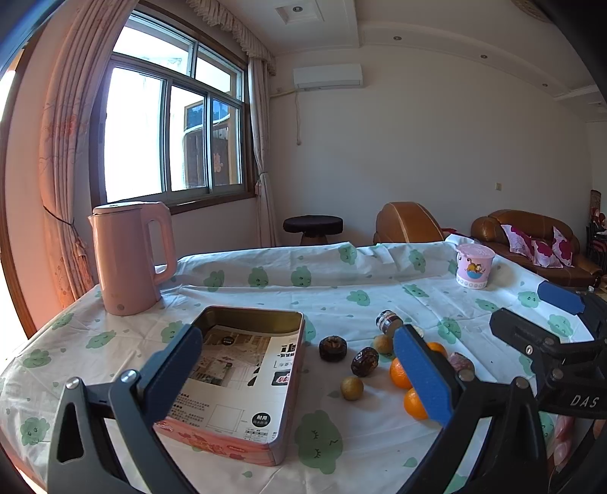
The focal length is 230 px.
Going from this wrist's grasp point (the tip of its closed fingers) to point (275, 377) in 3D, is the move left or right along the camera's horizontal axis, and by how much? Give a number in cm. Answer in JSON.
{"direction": "left", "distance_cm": 2.5}

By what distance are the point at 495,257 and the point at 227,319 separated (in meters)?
0.650

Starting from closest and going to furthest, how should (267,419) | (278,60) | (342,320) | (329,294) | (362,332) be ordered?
(267,419)
(362,332)
(342,320)
(329,294)
(278,60)

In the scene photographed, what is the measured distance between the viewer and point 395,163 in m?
2.243

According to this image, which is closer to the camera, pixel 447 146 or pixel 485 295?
pixel 485 295

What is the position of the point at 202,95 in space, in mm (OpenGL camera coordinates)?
(-824, 1427, -1526)

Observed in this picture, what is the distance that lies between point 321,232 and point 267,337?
6.268 feet

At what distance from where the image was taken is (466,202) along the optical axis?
2.116m

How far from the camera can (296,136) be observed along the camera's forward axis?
242.3cm

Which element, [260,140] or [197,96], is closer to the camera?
[197,96]

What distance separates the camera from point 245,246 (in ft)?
7.533

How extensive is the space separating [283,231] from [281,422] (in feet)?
8.187

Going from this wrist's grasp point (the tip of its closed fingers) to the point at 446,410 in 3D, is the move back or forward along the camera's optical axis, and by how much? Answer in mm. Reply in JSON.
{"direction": "back", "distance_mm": 77}

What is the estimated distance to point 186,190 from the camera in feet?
4.992

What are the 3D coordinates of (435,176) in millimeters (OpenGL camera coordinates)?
(1552, 940, -2148)

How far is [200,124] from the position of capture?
5.280 feet

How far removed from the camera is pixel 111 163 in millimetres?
886

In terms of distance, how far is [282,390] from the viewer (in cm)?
22.9

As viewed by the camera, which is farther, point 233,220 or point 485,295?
point 233,220

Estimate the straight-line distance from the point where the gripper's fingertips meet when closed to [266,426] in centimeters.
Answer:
14.0

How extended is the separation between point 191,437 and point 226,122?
8.177ft

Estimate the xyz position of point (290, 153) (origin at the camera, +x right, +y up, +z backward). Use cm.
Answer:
(-7.7, 123.8, -249.9)

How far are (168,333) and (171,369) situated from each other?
0.998 ft

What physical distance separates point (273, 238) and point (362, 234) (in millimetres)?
1010

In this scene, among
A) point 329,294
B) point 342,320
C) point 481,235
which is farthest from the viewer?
point 481,235

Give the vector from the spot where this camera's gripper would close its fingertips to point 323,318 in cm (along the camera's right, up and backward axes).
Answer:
(4.3, -6.1, -23.9)

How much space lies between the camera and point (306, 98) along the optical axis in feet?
7.367
